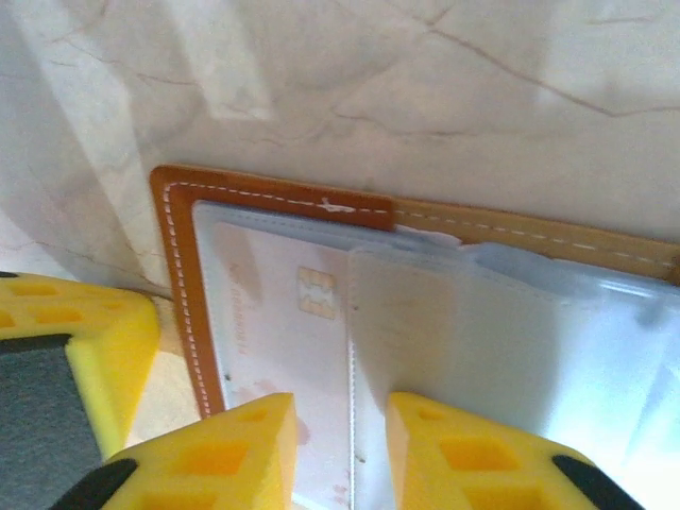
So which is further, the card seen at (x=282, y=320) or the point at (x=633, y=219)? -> The card seen at (x=282, y=320).
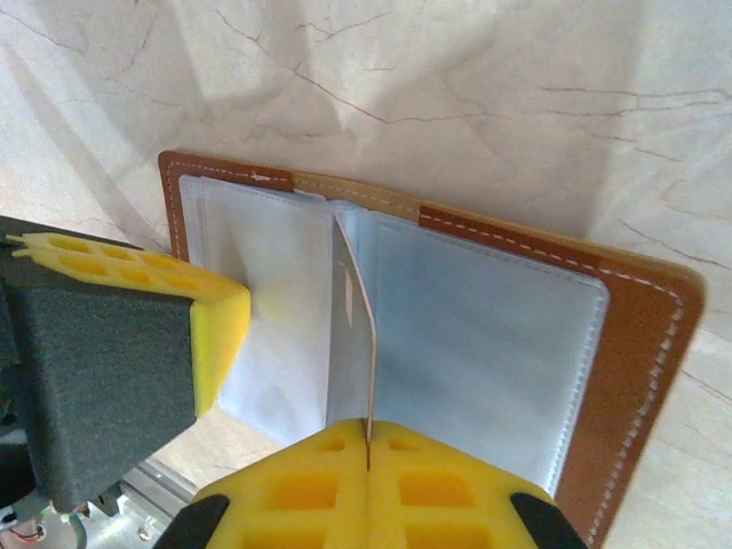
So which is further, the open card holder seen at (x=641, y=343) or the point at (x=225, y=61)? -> The point at (x=225, y=61).
